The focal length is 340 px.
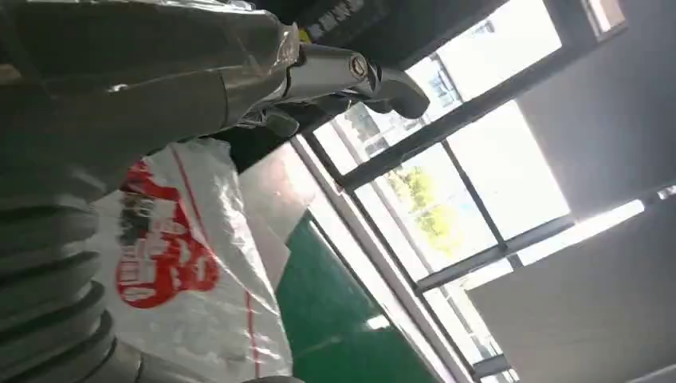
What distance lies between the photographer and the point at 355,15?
314 mm

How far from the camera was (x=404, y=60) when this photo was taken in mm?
326

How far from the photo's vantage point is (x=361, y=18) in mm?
314

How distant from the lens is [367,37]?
0.319 meters
